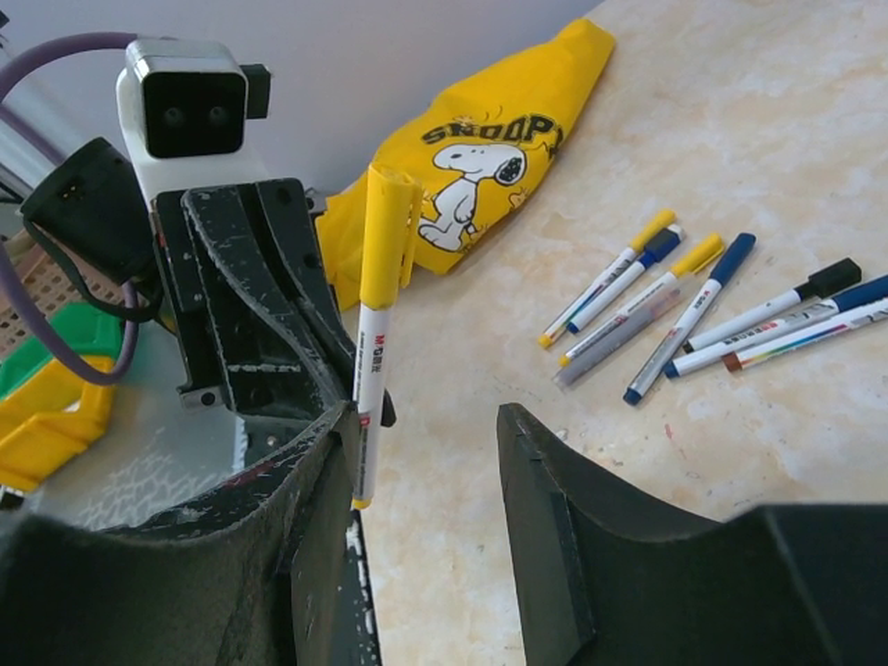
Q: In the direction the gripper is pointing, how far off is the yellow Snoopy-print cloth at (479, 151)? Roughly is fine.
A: 39 centimeters.
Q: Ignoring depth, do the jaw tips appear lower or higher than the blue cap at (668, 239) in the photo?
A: Lower.
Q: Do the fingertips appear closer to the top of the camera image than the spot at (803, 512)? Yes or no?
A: Yes.
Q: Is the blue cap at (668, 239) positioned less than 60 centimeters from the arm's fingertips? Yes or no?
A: Yes.
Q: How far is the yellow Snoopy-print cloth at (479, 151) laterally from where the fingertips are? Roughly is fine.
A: 4 centimeters to the right.
